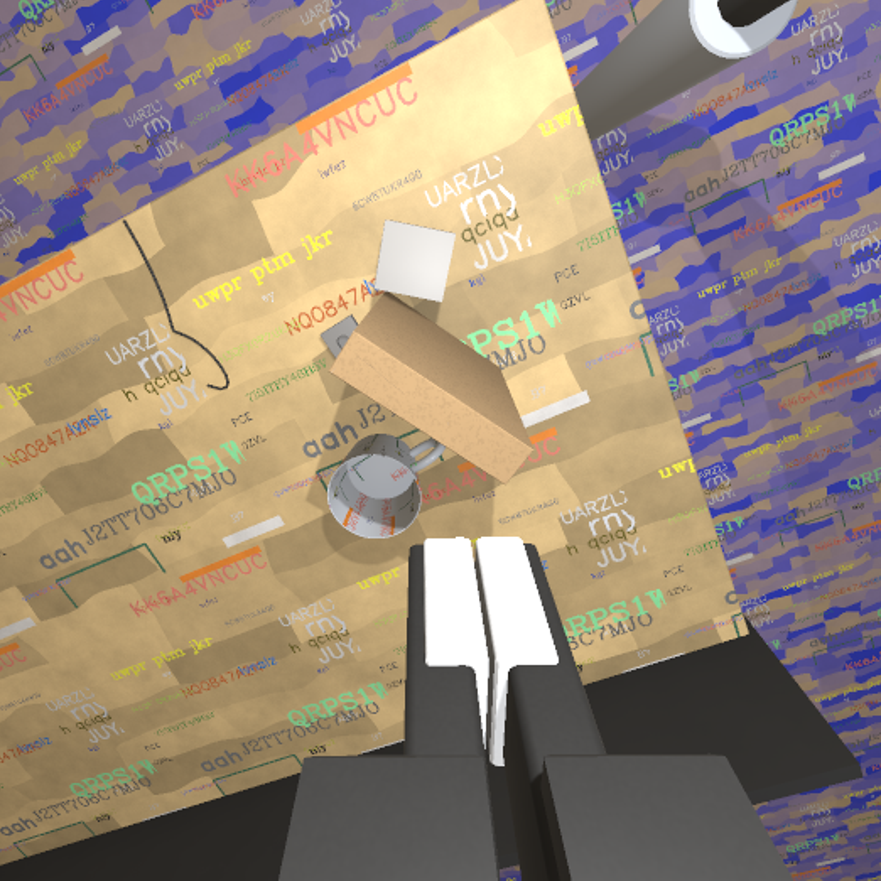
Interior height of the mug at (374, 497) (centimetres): 7.3
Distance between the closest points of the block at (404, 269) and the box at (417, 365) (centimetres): 0.5
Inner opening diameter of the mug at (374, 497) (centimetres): 9.5
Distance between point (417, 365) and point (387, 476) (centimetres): 28.1
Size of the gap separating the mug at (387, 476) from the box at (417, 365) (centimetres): 5.7
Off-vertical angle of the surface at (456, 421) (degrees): 90
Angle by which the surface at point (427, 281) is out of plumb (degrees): 90
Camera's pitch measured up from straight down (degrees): 22
